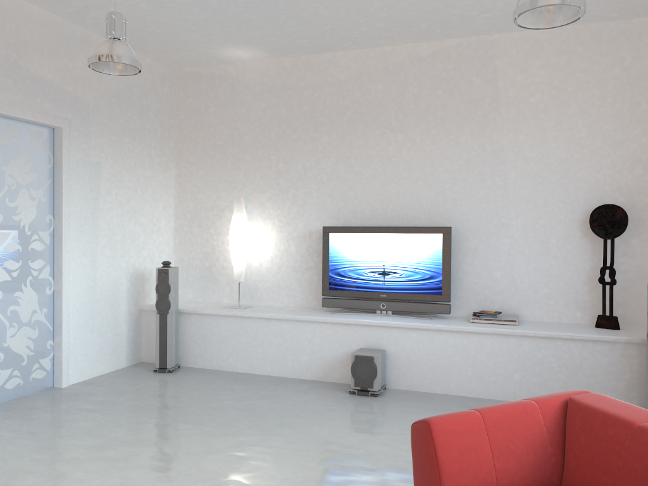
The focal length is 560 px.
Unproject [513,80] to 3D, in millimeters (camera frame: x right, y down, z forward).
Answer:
(1879, -1615, 5563)

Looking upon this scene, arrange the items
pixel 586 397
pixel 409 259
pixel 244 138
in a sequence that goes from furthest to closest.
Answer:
pixel 244 138, pixel 409 259, pixel 586 397

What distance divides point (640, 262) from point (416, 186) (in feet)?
7.29

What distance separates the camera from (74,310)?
5485 mm

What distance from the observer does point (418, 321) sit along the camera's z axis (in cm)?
539

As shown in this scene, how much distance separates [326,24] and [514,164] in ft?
7.55

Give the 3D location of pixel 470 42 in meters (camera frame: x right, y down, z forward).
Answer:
(1.49, -2.04, 5.71)

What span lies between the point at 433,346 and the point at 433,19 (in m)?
3.06

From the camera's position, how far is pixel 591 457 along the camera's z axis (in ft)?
7.75

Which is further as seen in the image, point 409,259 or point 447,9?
point 409,259

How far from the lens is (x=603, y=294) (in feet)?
16.8

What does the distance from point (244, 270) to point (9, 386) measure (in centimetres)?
251

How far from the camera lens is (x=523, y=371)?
4995 millimetres

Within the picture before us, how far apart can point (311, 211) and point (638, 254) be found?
330 cm

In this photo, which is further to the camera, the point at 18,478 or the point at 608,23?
the point at 608,23

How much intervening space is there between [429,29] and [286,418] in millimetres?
3880

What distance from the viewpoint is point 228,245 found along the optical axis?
6719 millimetres

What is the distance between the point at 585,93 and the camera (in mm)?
5338

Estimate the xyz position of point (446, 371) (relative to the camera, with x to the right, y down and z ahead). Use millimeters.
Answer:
(1142, 1201, 5232)

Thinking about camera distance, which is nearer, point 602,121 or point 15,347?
point 15,347

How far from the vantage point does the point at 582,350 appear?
4823 mm

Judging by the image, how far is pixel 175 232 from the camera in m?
6.98

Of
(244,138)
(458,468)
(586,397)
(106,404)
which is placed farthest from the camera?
(244,138)
